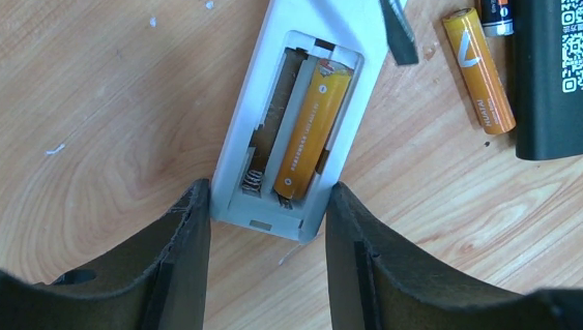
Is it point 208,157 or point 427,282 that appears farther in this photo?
point 208,157

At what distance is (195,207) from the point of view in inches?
4.55

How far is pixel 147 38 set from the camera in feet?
0.445

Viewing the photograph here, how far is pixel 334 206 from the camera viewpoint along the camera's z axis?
126mm

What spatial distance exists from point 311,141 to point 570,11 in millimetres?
90

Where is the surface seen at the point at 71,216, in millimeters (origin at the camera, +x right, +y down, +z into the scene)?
(-74, 17, 148)

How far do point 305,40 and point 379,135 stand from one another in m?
0.047

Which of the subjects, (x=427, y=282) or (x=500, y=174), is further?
(x=500, y=174)

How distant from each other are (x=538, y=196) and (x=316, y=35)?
0.110 metres

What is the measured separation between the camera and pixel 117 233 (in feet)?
0.500

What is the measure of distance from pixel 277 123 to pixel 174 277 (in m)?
0.069

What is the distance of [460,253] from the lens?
0.574 ft

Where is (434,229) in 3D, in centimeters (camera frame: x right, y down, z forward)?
(5.3, 2.4, 17.0)

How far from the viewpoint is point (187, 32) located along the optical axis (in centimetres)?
13.7

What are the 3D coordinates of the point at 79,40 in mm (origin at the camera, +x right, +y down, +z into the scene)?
(-65, -38, 133)

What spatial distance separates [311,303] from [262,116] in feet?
0.261

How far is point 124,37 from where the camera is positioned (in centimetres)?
13.4

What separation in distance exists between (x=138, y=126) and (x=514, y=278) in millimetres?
154

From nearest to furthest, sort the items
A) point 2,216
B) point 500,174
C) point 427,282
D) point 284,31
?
point 427,282, point 284,31, point 2,216, point 500,174

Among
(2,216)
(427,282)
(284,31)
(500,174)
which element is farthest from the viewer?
(500,174)

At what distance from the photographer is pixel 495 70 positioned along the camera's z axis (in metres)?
0.147

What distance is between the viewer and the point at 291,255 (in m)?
0.164

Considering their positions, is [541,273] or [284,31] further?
[541,273]
